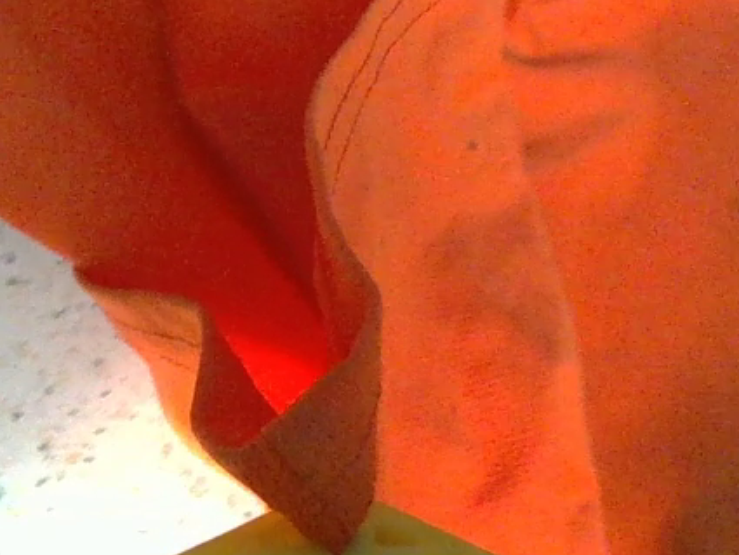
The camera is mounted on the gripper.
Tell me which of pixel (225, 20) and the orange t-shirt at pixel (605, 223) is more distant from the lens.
The orange t-shirt at pixel (605, 223).

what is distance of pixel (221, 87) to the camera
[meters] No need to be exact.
0.18 m.

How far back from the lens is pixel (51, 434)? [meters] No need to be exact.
0.17 m.

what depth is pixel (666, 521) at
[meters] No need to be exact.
0.28 m.

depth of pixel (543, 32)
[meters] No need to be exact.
0.23 m.

